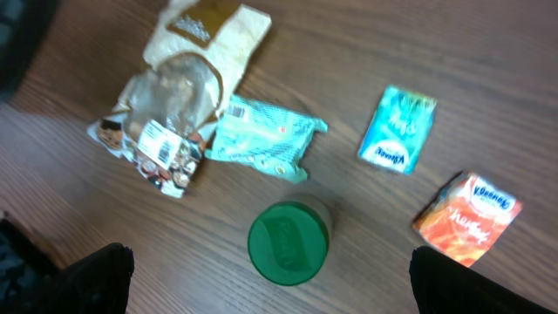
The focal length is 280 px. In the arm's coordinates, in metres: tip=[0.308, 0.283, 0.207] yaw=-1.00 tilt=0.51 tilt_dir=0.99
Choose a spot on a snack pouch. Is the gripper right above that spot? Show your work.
Snack pouch: at (262, 140)
Where the gripper would land: (321, 194)
Gap right in the picture ≈ -0.060 m
Gap up in the picture ≈ 0.058 m
Picture right, in the arm's axes = (cos(yaw), sin(yaw)) = (cos(-1.00), sin(-1.00)) = (0.540, -0.841)
Picture up, in the arm's axes = (-sin(yaw), cos(yaw)) = (0.841, 0.540)
Move = gap right × picture right + gap up × picture up = -0.060 × (0.540, -0.841) + 0.058 × (0.841, 0.540) = (0.016, 0.082) m
Goal = tip + move = (0.308, 0.283) + (0.016, 0.082) = (0.324, 0.365) m
Distance to move = √(0.016² + 0.082²) = 0.084 m
Lined up (within 0.02 m)? 0.084 ≥ 0.02, so no
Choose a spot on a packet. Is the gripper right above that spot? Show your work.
Packet: at (462, 222)
Where the gripper would land: (321, 194)
Gap right in the picture ≈ 0.127 m
Gap up in the picture ≈ -0.019 m
Picture right, in the arm's axes = (cos(yaw), sin(yaw)) = (cos(-1.00), sin(-1.00)) = (0.540, -0.841)
Picture up, in the arm's axes = (-sin(yaw), cos(yaw)) = (0.841, 0.540)
Move = gap right × picture right + gap up × picture up = 0.127 × (0.540, -0.841) + (-0.019) × (0.841, 0.540) = (0.053, -0.117) m
Goal = tip + move = (0.308, 0.283) + (0.053, -0.117) = (0.361, 0.166) m
Distance to move = √(0.053² + (-0.117)²) = 0.128 m
Lined up (within 0.02 m)? 0.128 ≥ 0.02, so no
